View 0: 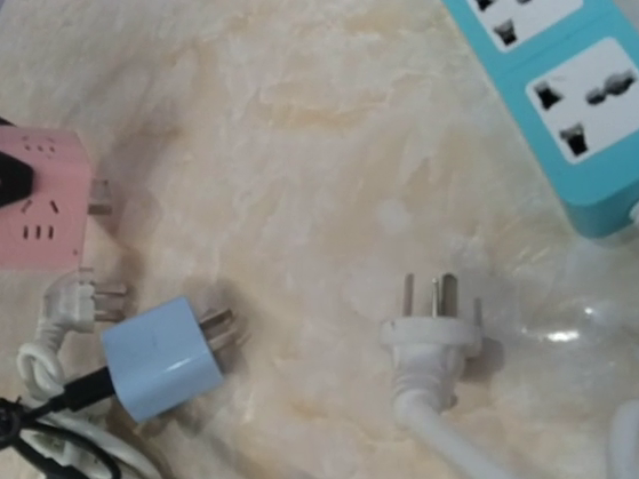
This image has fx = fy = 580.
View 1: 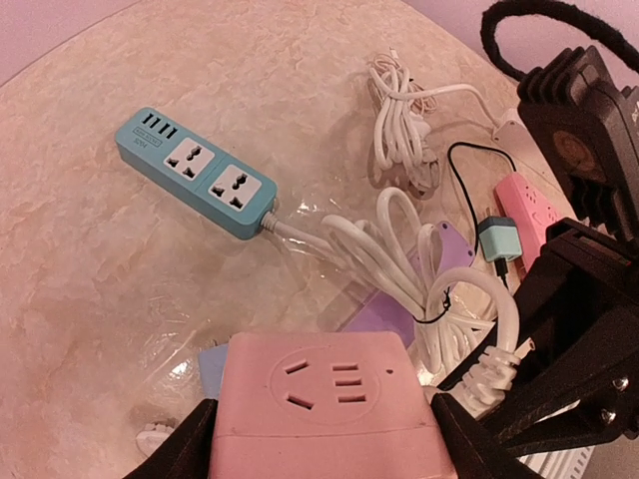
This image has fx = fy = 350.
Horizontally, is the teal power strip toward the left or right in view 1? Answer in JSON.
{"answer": "left"}
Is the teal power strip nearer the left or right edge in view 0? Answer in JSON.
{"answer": "right"}
